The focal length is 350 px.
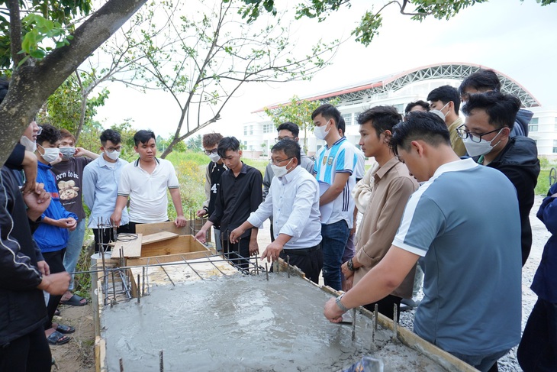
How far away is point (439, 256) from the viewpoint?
61.2 inches

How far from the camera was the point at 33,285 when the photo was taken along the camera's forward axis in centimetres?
181

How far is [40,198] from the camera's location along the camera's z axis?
232 cm

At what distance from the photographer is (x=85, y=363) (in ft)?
10.8

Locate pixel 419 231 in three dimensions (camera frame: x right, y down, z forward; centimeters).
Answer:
(57, 19, 141)

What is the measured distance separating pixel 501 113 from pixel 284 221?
1.85m

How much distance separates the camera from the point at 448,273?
155cm

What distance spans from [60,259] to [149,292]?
2160 millimetres

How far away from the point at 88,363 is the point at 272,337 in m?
2.58

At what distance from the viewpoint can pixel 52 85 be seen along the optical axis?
1.49 m

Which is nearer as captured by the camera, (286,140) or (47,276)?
(47,276)

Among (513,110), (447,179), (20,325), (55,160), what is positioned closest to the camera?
(447,179)

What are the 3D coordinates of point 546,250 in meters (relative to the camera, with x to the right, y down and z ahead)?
(1.66, 0.40, 2.16)

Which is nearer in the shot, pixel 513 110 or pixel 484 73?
pixel 513 110

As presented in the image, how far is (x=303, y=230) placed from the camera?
3.06 m

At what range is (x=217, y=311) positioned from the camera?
6.45 ft

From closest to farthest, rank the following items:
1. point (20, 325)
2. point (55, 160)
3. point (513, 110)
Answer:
point (20, 325), point (513, 110), point (55, 160)

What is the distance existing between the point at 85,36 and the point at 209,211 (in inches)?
133

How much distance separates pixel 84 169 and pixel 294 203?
3.07m

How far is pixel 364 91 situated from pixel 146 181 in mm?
31087

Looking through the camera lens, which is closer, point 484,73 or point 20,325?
point 20,325

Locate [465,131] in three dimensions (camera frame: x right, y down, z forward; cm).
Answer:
(128, -37, 239)

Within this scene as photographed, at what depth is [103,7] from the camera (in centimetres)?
163
